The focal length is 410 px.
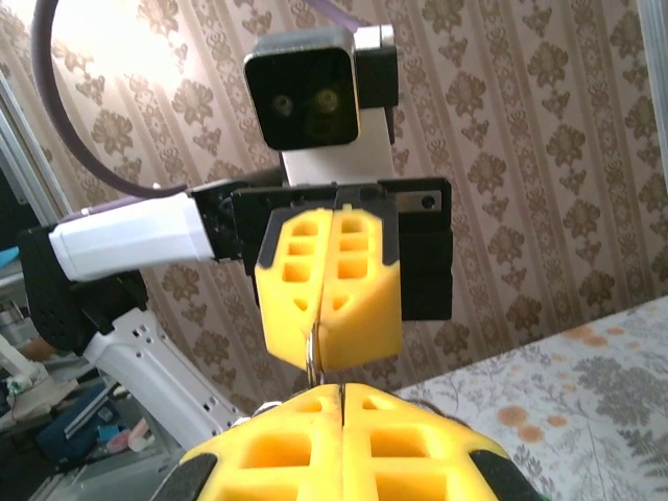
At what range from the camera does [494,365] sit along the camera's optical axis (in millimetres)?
666

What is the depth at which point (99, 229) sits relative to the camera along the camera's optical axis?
0.345 m

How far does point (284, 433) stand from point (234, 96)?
66.1 cm

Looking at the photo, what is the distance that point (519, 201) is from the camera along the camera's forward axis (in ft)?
2.333

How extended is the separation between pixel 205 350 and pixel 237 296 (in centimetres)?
12.1

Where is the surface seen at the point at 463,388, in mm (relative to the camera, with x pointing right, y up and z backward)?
(200, -218, -638)

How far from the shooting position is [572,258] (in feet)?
2.421

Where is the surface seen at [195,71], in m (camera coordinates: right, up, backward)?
(-0.223, 0.282, -0.639)

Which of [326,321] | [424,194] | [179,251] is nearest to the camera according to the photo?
[326,321]

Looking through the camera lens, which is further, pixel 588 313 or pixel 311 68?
pixel 588 313

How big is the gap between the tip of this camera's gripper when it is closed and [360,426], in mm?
23

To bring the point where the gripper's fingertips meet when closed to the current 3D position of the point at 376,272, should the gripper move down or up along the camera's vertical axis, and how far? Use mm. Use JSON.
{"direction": "up", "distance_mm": 28}

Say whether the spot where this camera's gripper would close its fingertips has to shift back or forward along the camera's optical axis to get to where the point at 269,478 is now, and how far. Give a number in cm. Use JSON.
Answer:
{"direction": "back", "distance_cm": 3.5}

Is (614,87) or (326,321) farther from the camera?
(614,87)

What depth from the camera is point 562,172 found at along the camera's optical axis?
0.703 m

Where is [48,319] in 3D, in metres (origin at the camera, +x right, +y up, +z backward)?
(-0.274, -0.066, -0.383)

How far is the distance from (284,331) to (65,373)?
1.470 meters

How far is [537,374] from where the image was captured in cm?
61.1

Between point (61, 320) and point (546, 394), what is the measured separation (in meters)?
0.598

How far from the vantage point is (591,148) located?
69.5cm

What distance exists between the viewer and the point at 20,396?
1.143 metres

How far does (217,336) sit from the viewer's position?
0.740 metres

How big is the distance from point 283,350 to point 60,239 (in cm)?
32.7

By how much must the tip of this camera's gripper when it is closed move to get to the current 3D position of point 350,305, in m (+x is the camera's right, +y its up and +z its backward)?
(0.003, 0.019, -0.030)

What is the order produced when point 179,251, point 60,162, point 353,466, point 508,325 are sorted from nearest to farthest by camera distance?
point 353,466 → point 179,251 → point 60,162 → point 508,325

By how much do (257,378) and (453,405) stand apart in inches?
14.07

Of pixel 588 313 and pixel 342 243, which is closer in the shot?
pixel 342 243
